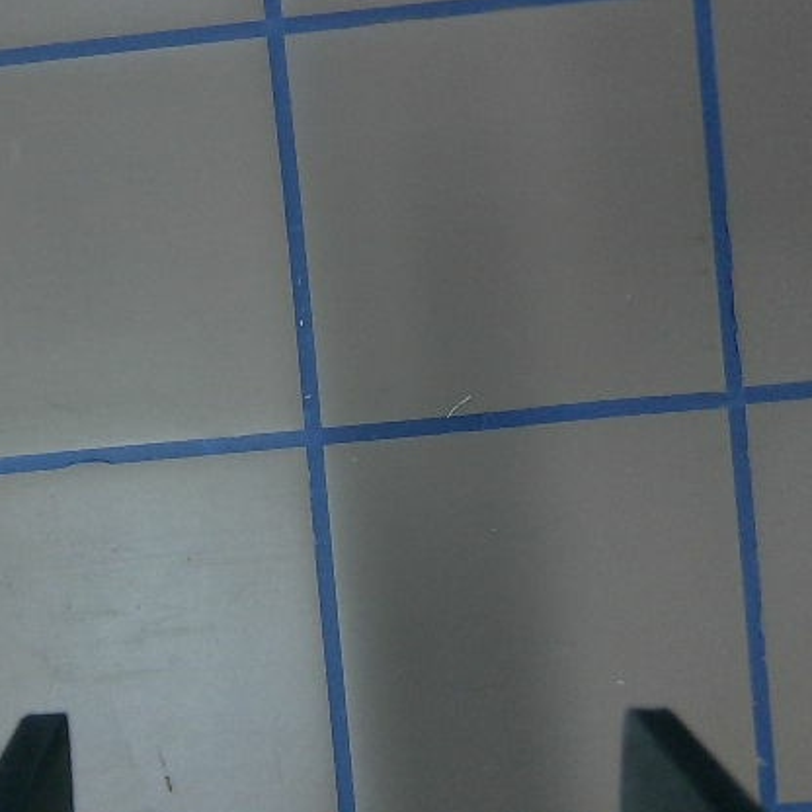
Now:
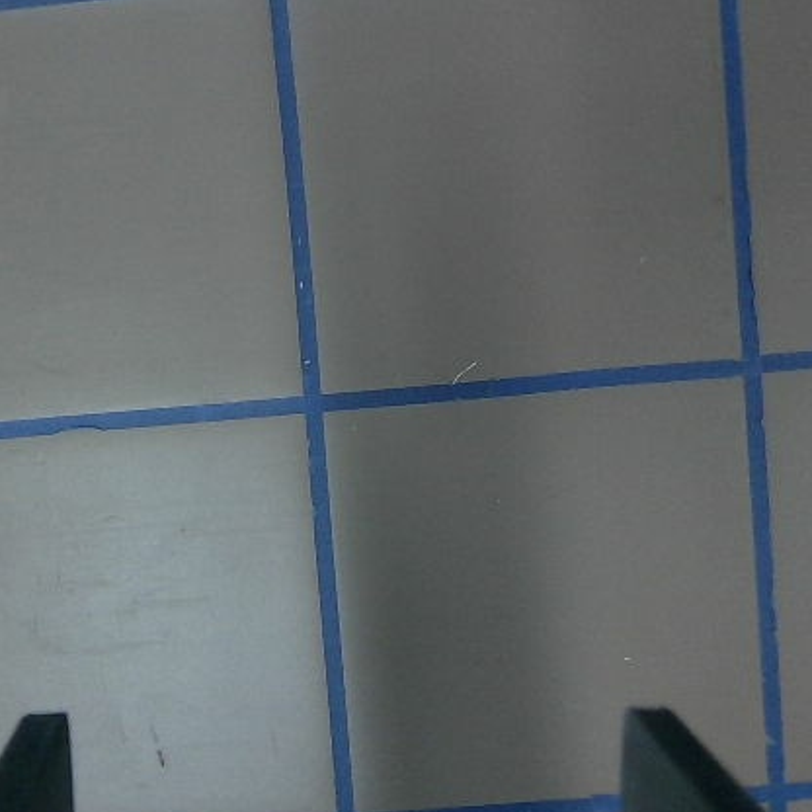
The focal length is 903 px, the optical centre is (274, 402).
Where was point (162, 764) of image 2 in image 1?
[170, 789]
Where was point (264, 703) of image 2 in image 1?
[269, 728]
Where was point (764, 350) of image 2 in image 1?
[747, 382]
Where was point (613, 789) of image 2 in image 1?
[613, 809]
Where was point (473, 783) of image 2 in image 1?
[473, 806]
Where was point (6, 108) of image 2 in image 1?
[19, 156]
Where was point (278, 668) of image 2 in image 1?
[282, 694]
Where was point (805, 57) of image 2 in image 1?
[781, 103]
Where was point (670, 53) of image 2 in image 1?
[652, 100]
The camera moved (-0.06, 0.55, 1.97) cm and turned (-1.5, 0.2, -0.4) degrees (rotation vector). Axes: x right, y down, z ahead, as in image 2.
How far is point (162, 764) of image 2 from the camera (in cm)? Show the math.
In image 1: (170, 789)
Lens distortion: small
Without the rotation = (170, 789) rotated by (1.5, -0.2, 0.4) degrees = (165, 761)
Shift in x = 165 - 162 = 3 px, too small to triangulate
Estimated depth ~ 51.8 cm
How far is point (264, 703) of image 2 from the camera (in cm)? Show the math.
In image 1: (269, 728)
Lens distortion: small
Without the rotation = (269, 728) rotated by (1.5, -0.2, 0.4) degrees = (264, 701)
Shift in y = 701 - 703 = -2 px, too small to triangulate
Estimated depth ~ 51.5 cm
